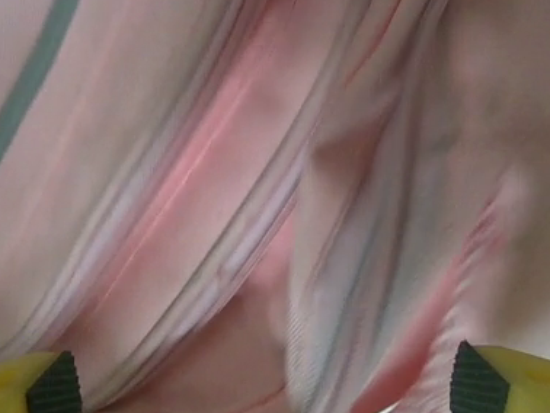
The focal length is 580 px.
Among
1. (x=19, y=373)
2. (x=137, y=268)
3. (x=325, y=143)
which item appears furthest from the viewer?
(x=137, y=268)

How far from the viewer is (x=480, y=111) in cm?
14.2

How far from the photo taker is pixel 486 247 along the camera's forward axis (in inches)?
5.74

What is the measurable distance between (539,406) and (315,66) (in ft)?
0.293

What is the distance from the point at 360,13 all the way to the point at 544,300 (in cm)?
8.4

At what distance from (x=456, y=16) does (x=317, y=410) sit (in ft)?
0.336

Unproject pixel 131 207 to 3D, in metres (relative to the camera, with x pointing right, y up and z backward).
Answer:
(-0.042, 0.000, -0.166)

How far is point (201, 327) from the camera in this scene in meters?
0.174

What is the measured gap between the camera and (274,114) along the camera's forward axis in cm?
14.3

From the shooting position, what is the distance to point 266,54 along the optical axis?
5.62 inches

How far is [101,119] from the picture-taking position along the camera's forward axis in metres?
0.163

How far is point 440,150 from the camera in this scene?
0.143 meters

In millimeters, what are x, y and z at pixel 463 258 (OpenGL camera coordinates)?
(47, -13, -146)

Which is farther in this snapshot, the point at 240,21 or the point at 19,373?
the point at 240,21

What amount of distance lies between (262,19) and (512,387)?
0.101 m

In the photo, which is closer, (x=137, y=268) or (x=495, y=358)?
(x=495, y=358)

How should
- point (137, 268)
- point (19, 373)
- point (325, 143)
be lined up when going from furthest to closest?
point (137, 268) → point (325, 143) → point (19, 373)

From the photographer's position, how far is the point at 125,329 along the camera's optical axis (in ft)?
0.592

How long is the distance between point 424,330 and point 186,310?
0.066m

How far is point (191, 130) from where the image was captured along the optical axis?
15.2 cm

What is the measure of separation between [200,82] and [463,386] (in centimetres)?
9.4

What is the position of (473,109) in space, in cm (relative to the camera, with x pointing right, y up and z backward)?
(4.9, 2.4, -14.2)

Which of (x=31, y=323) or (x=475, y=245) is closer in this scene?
(x=475, y=245)
